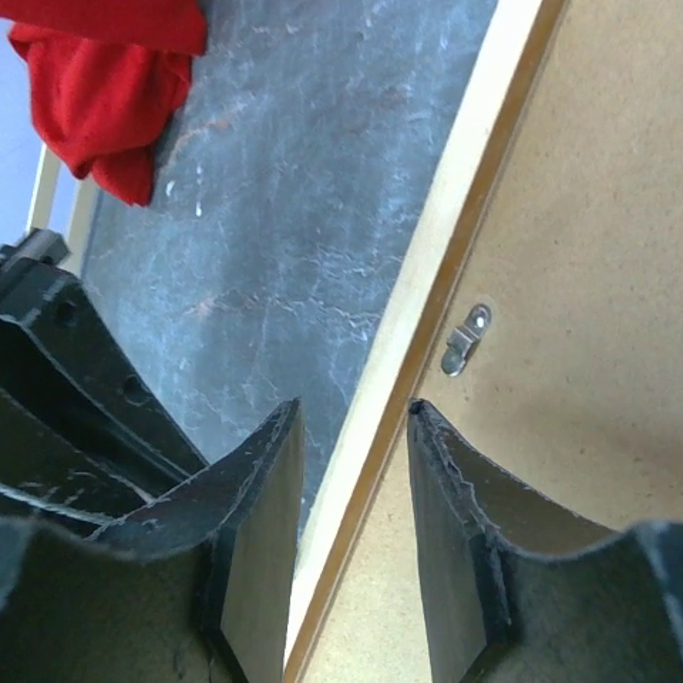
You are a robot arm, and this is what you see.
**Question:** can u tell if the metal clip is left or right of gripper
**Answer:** The answer is right.

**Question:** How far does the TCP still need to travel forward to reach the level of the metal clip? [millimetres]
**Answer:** 29 millimetres ahead.

